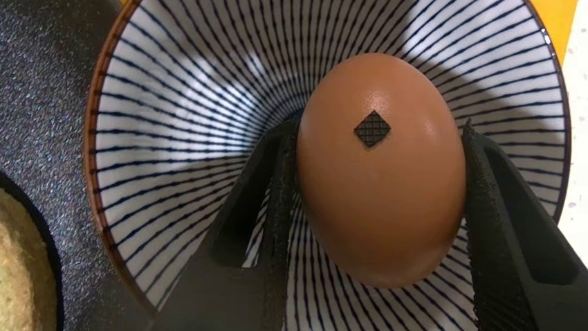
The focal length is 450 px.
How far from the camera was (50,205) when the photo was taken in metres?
0.124

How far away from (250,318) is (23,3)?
0.328 feet

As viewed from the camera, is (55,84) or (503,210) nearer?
(503,210)

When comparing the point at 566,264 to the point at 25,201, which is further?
the point at 25,201

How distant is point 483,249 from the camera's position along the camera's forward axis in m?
0.094

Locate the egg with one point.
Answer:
(381,170)

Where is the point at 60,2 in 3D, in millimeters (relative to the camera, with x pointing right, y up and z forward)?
(-60, 42, 121)

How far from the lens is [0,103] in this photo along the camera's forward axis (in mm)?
122

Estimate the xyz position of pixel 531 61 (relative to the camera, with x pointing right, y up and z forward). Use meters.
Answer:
(0.063, 0.027, 0.113)

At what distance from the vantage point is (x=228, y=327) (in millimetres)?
70

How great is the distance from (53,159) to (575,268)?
0.126 meters

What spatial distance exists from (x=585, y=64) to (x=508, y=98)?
0.070 metres

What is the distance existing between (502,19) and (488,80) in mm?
17

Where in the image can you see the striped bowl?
[203, 72]

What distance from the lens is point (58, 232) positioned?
12.4cm

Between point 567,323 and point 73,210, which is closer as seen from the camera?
point 567,323

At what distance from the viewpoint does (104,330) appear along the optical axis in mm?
123

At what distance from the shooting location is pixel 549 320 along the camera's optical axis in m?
0.069

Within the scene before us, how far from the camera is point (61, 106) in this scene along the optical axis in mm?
123
